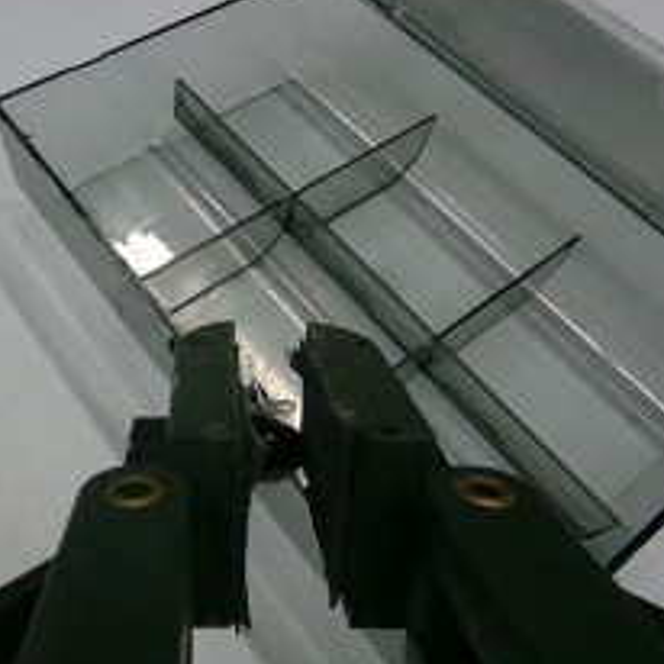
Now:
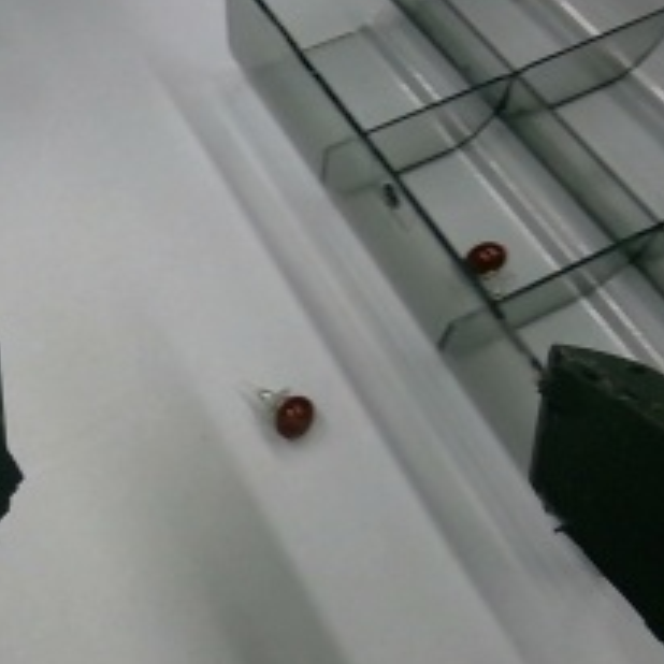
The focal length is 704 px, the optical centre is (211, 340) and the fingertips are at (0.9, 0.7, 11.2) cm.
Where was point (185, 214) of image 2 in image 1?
out of view
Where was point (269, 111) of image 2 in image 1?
[63, 243]
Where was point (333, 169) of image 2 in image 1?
[126, 308]
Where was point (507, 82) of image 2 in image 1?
[288, 202]
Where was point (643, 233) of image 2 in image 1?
[425, 343]
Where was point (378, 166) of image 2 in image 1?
[154, 310]
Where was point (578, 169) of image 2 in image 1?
[359, 281]
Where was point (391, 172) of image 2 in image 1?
[162, 316]
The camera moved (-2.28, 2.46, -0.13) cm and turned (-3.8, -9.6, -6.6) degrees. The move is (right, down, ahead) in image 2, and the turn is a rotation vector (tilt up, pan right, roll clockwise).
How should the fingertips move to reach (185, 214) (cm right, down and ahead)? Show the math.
Same point in image 1: out of view, so can't triangulate
Depth ≈ 21.2 cm
Right of the camera = (x - centre x) · depth / focal length = (185 - 211) · 21.2 / 704 = -0.8 cm
Down from the camera = (y - centre y) · depth / focal length = (214 - 340) · 21.2 / 704 = -3.8 cm
Offset = (right, down, depth) - fingertips = (-0.8, -3.8, 21.2) - (0.9, 0.7, 11.2) = (-1.7, -4.5, 10.0) cm
Between the fingers? no
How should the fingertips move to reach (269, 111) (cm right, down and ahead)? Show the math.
Same point in image 1: (63, 243)
Lens distortion: small
Corrected for the turn = (63, 243) rotated by (3.8, 9.6, 6.6) degrees = (196, 188)
Parallax in y = 188 - 111 = 77 px
Pixels from centre = 188 - 340 = -152 px
Depth = (focal length · move down - pixels from centre · move ahead) / parallax = (704 · 2.46 - (-152) · (-0.13)) / 77 = (1731.84 - 19.76) / 77 = 1712.08 / 77 = 22.2 cm
Right of the camera = (x - centre x) · depth / focal length = (269 - 211) · 22.2 / 704 = 1.8 cm
Down from the camera = (y - centre y) · depth / focal length = (111 - 340) · 22.2 / 704 = -7.2 cm
Offset = (right, down, depth) - fingertips = (1.8, -7.2, 22.2) - (0.9, 0.7, 11.2) = (0.9, -7.9, 11.0) cm
Between the fingers? no
